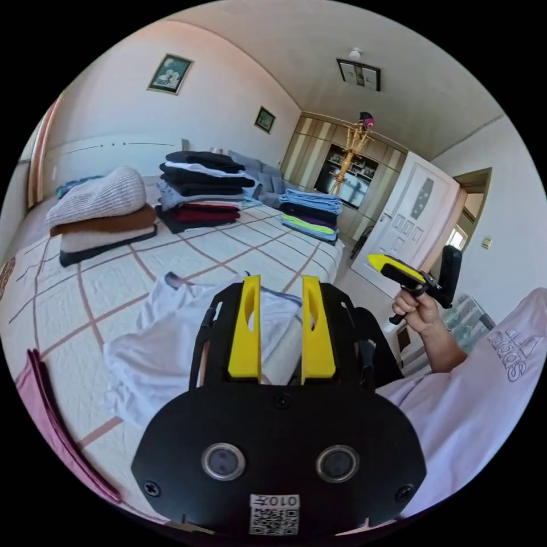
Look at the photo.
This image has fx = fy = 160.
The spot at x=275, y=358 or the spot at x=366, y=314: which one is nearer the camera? the spot at x=275, y=358
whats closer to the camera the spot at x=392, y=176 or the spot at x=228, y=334 the spot at x=228, y=334
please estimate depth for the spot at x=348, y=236 ~170.6 in
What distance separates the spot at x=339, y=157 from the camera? ~139.4 in
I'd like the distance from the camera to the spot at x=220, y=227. ~33.9 in
